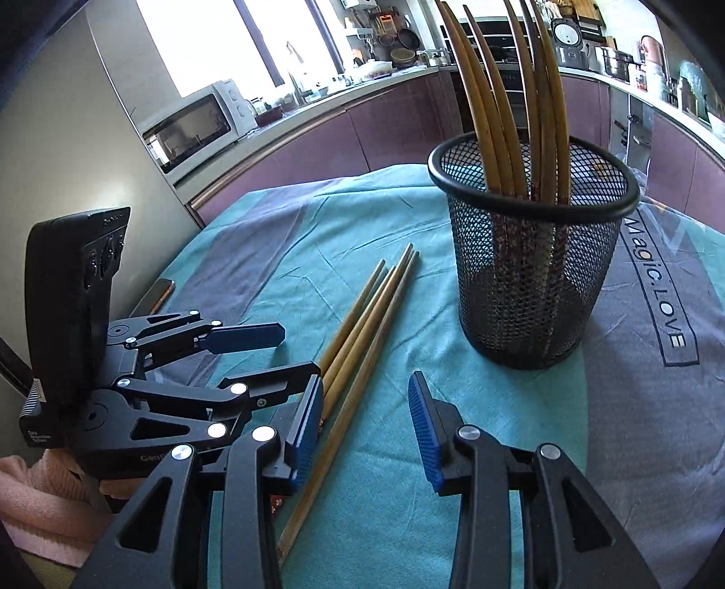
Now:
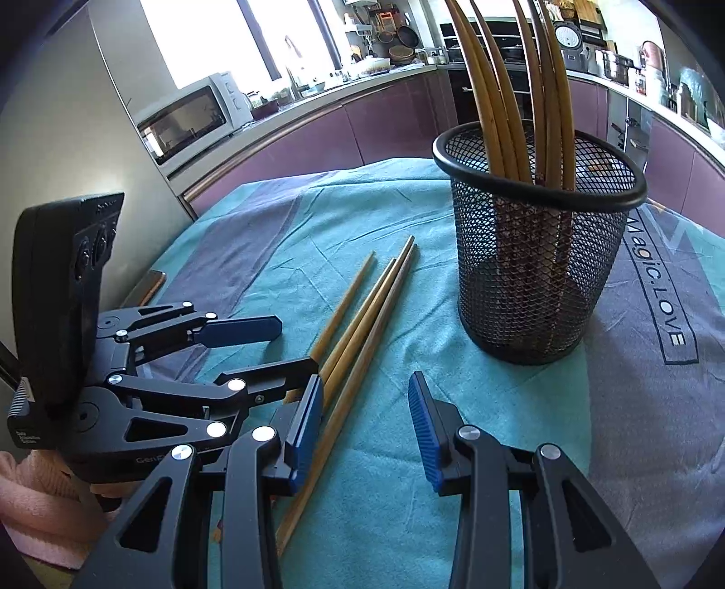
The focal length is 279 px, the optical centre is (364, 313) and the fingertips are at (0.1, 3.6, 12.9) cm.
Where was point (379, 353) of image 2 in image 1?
[382, 359]
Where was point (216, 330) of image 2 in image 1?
[220, 337]
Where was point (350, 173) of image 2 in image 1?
[355, 181]
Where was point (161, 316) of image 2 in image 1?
[169, 324]
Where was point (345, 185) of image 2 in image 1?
[349, 193]
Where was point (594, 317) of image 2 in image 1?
[592, 321]
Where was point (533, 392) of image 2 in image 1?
[531, 395]
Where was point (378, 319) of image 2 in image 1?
[380, 326]
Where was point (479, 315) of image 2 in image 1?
[478, 321]
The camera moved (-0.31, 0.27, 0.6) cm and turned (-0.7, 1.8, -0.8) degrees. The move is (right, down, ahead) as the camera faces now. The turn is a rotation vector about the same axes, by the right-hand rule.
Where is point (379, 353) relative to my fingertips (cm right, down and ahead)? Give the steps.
Match in image 1: (382, 359)
Lens distortion: small
Corrected for the turn = (382, 359) rotated by (0.7, -1.8, 0.8) degrees = (373, 356)
Parallax in x = 373 − 379 = -6 px, too small to triangulate
Depth ≈ 15.3 cm
Right of the camera = (x − centre x) × depth / focal length = (379 − 364) × 15.3 / 279 = 0.8 cm
Down from the camera = (y − centre y) × depth / focal length = (353 − 313) × 15.3 / 279 = 2.2 cm
Offset = (right, down, depth) − fingertips = (0.8, 2.2, 15.3) − (0.1, 3.6, 12.9) = (0.7, -1.4, 2.4) cm
Between the fingers? no
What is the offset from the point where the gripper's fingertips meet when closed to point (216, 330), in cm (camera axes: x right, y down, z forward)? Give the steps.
Match in image 1: (220, 337)
Lens distortion: too large to triangulate
Depth ≈ 15.4 cm
Right of the camera ≈ -9.1 cm
Down from the camera ≈ 1.0 cm
Offset = (right, down, depth) − fingertips = (-9.1, 1.0, 15.4) − (0.1, 3.6, 12.9) = (-9.2, -2.6, 2.5) cm
Between the fingers? no
